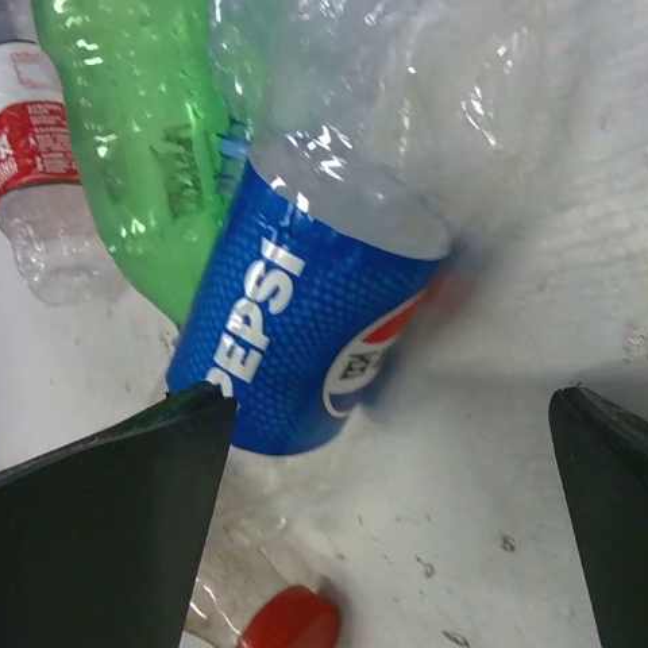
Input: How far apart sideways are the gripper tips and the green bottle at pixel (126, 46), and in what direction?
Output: Left 0.086 metres
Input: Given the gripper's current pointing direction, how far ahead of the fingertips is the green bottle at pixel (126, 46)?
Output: Around 0.107 metres
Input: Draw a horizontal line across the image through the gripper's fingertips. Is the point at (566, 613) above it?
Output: No
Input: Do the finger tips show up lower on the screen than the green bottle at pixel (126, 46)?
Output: Yes
